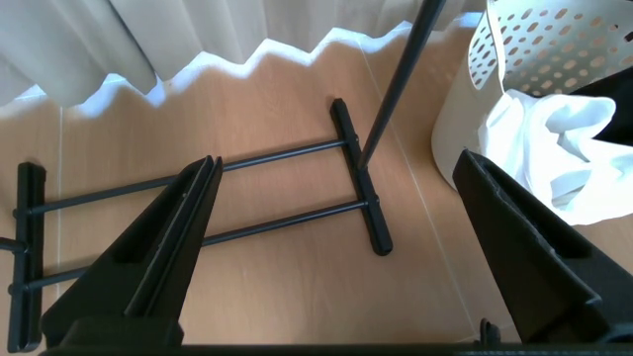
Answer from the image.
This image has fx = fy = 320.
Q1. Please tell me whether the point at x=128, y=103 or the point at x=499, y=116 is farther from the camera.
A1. point at x=128, y=103

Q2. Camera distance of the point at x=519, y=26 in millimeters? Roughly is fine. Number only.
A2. 673

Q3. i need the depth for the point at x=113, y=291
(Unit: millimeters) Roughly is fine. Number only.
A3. 116

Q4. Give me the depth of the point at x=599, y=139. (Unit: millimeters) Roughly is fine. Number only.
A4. 552

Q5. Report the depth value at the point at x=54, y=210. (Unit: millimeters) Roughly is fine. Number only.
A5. 745

